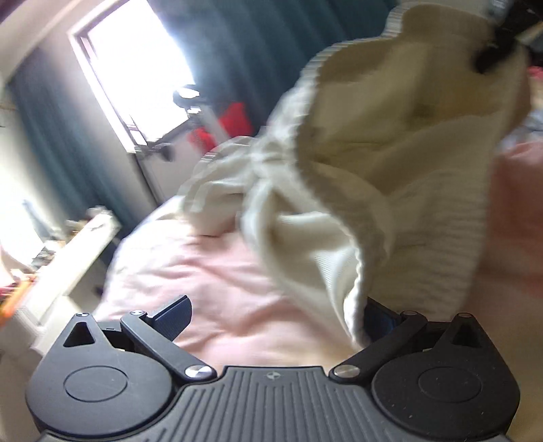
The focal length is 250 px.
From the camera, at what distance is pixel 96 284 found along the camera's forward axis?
1596 mm

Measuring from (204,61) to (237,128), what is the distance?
0.63 m

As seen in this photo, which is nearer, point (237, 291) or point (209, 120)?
point (237, 291)

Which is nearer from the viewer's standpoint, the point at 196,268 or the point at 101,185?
the point at 196,268

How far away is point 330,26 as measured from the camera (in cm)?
126.7

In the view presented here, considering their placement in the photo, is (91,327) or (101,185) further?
(101,185)

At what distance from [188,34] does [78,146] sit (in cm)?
114.7

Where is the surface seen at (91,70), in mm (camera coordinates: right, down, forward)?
(-1447, -1321, 1248)

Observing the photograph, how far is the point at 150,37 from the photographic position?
1.28 metres

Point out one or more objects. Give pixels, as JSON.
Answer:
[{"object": "cream knit sweater", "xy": [390, 177]}]

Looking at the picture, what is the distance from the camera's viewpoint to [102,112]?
1.43 meters

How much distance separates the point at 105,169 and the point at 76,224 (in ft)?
1.58

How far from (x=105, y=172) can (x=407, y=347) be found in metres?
2.05

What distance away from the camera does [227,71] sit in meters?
1.38

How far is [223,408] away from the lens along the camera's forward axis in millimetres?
47

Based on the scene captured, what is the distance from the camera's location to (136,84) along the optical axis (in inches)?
57.63

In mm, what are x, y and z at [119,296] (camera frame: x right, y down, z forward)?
(-277, 105, 381)

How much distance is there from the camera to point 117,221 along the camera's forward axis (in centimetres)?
161.0
